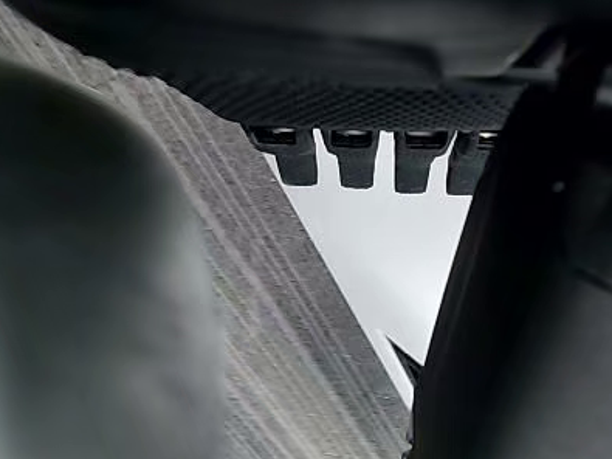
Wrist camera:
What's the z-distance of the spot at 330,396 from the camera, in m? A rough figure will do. Approximately 0.75 m
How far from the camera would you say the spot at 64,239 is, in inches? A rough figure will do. Approximately 5 in
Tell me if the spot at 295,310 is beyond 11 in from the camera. Yes
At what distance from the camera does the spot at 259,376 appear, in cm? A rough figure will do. Approximately 71 cm
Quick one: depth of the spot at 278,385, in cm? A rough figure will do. Approximately 72 cm
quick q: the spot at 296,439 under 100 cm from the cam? Yes
